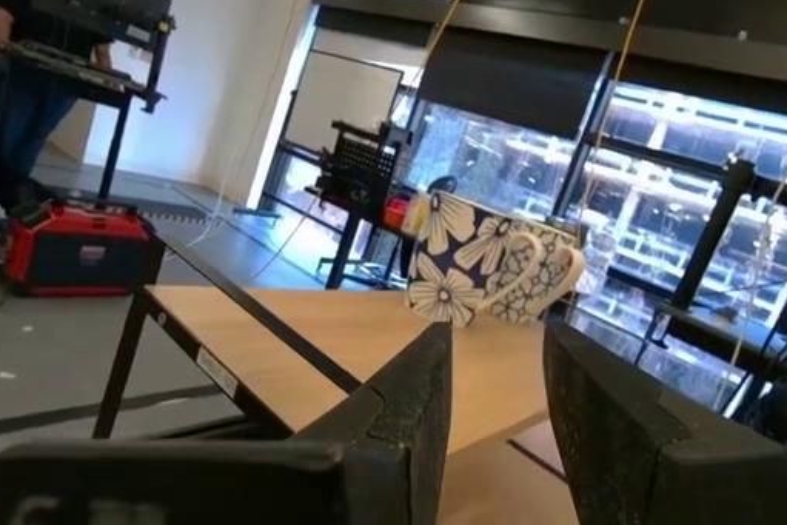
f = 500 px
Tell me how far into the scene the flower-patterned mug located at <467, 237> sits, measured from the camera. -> 41.2cm
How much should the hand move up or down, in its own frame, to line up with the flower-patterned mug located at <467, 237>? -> 7.4cm down
